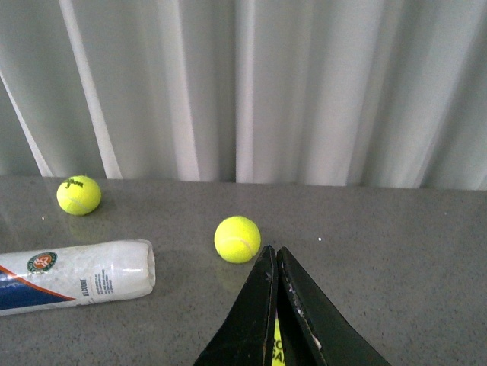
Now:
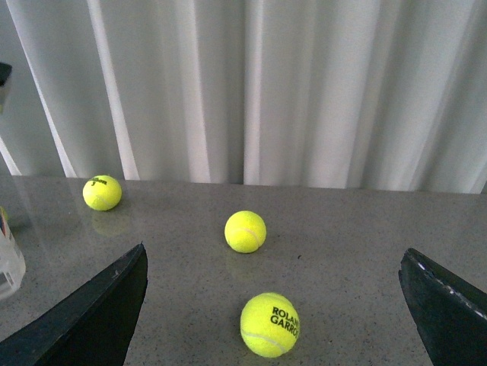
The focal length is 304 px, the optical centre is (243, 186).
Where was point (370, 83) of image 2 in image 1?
[375, 71]
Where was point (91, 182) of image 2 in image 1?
[66, 184]
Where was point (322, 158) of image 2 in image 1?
[320, 153]
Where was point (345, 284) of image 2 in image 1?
[349, 298]
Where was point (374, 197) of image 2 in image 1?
[376, 196]
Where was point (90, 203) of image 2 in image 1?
[65, 208]
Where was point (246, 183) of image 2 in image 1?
[238, 181]
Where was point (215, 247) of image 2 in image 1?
[205, 256]
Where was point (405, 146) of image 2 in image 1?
[411, 141]
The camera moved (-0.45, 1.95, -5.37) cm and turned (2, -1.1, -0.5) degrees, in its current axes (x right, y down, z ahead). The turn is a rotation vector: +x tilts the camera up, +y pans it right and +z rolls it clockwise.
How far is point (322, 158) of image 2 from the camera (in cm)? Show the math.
Match in image 1: (320, 153)
Lens distortion: small
Corrected for the turn = (320, 153) rotated by (-2, 1.1, 0.5) degrees = (326, 164)
Disparity in y = 164 - 158 = 6 px, too small to triangulate
Estimated depth ~ 67.6 cm
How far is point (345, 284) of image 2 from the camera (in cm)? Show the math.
Match in image 1: (349, 298)
Lens distortion: small
Corrected for the turn = (349, 298) rotated by (-2, 1.1, 0.5) degrees = (356, 312)
Disparity in y = 312 - 284 = 28 px
Pixels from centre = 312 - 186 = 126 px
Depth = (focal length * move down - pixels from centre * move ahead) / disparity = (304 * 1.95 - 126 * (-5.37)) / 28 = (592.8 - (-676.62)) / 28 = 1269.42 / 28 = 45.3 cm
